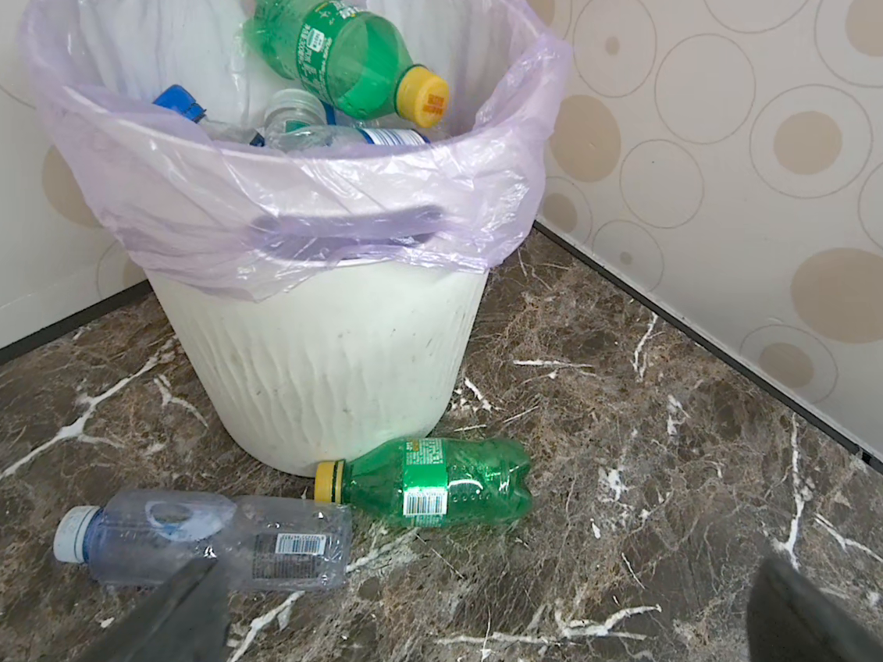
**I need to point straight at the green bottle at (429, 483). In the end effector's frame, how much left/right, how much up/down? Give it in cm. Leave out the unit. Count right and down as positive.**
(-3.9, 19.8)

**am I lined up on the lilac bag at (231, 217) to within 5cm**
no

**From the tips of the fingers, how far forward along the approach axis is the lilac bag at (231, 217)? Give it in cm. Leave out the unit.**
14.0

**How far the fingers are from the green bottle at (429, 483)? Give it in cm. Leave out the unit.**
29.7

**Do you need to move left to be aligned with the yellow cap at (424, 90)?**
yes

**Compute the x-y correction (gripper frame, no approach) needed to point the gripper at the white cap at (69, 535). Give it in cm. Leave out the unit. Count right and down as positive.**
(-26.5, 19.4)

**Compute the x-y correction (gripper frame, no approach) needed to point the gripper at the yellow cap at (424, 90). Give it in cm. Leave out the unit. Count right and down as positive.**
(-3.5, -4.6)

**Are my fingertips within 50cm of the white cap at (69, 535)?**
yes

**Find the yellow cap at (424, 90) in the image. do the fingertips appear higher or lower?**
lower

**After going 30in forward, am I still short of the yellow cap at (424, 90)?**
no

